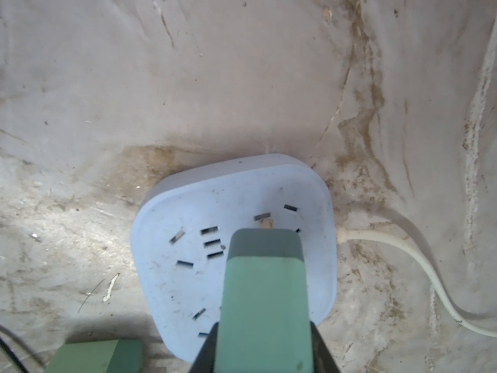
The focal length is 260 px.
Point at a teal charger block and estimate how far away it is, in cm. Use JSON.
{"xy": [263, 364], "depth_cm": 6.2}
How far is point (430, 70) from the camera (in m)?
0.148
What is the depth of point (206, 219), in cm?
11.5
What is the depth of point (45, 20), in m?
0.107
